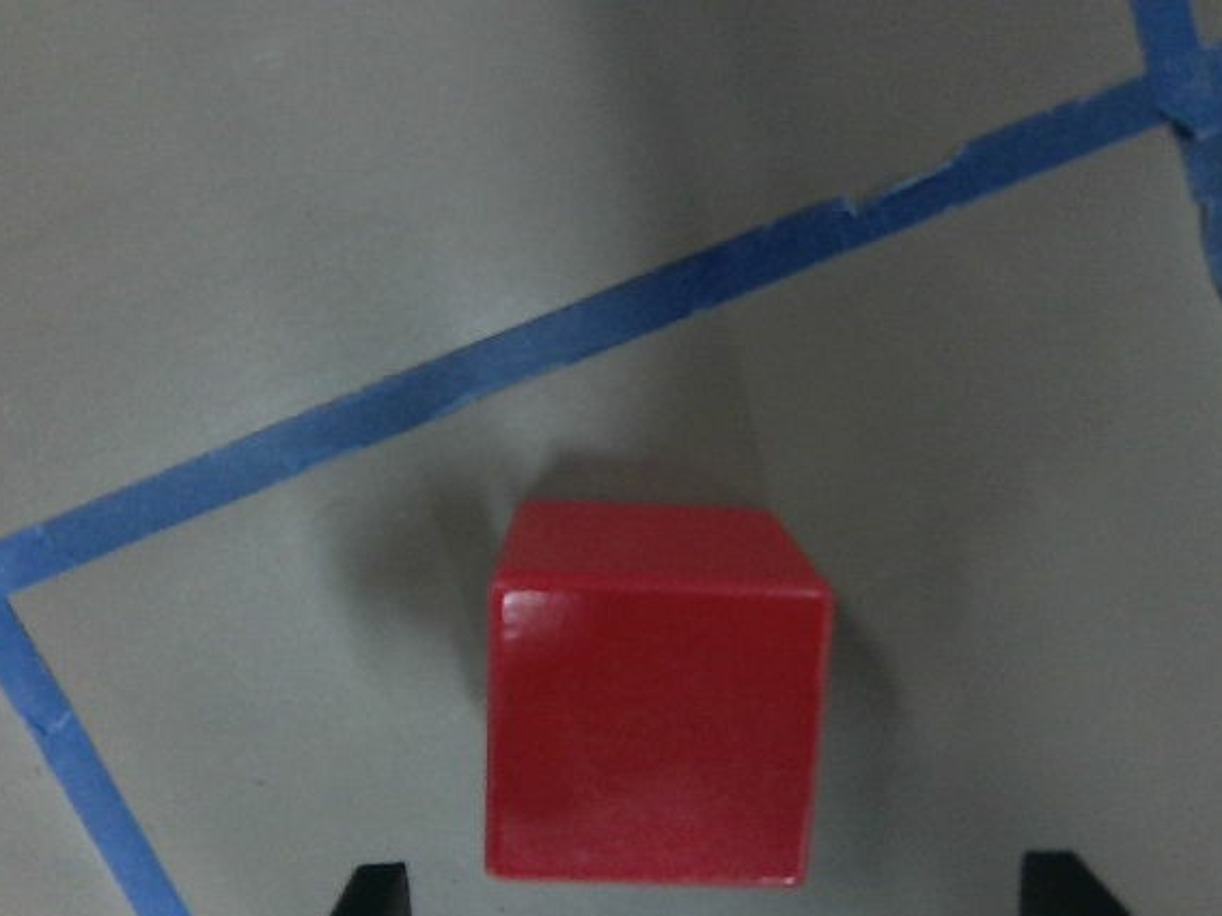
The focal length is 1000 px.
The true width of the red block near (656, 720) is 2 inches.
